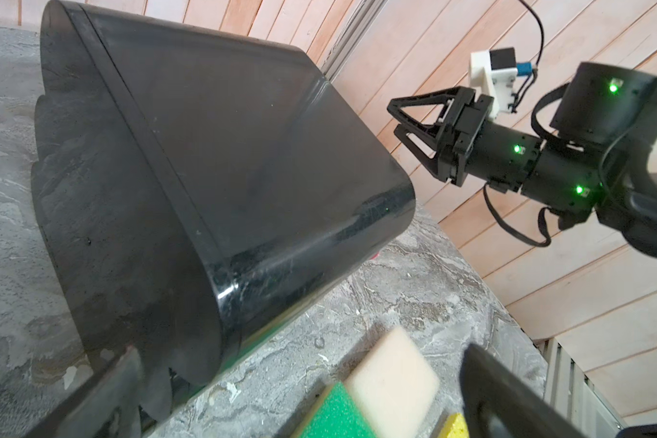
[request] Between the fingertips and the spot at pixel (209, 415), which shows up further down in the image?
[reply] the spot at pixel (209, 415)
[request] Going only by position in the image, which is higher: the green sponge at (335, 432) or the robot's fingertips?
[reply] the robot's fingertips
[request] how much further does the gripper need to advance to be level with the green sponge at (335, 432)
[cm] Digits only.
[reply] 8.9
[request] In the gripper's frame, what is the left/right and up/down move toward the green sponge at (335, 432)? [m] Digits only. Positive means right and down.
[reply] (0.030, 0.211)
